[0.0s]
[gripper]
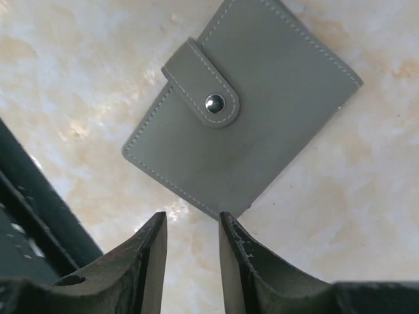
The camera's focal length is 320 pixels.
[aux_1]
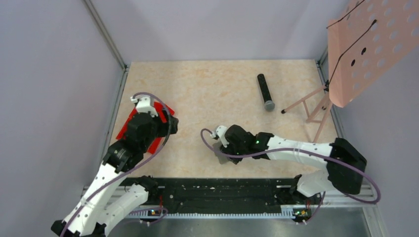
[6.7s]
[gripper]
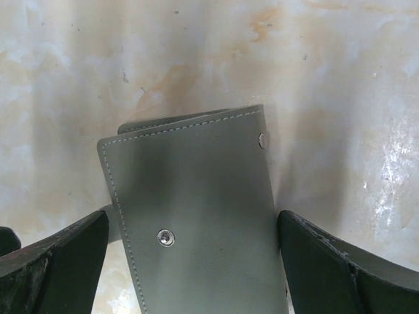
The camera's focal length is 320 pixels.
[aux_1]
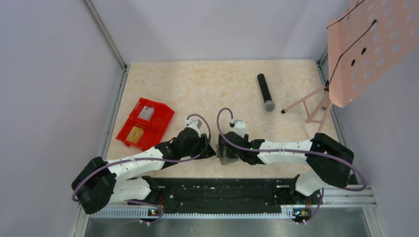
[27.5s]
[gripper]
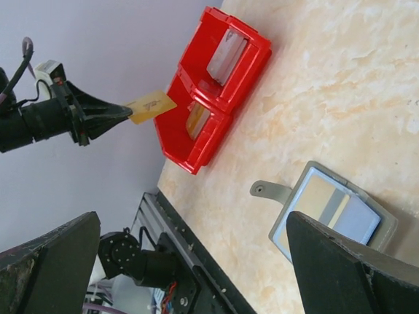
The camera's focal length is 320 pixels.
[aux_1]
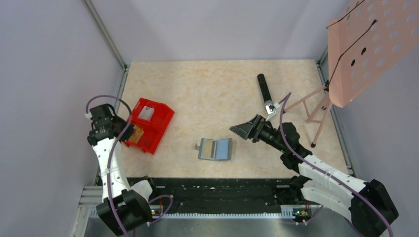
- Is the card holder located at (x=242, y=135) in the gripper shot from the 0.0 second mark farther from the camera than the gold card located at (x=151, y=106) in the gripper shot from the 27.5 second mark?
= no
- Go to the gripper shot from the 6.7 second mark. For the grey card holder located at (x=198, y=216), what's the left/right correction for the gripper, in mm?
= right: 3
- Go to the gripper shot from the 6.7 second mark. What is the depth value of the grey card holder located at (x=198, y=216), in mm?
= 144
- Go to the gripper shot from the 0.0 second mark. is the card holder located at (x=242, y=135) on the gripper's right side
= yes
